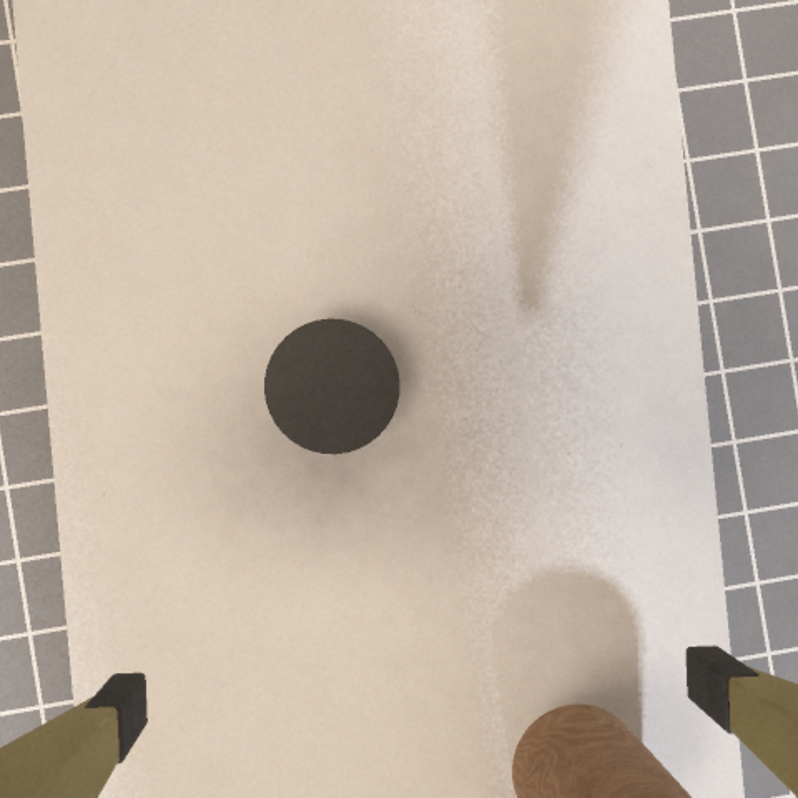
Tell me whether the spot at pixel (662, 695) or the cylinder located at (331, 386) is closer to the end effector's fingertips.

cylinder located at (331, 386)

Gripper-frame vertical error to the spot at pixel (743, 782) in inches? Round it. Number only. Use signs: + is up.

-3

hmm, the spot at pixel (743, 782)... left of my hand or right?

right

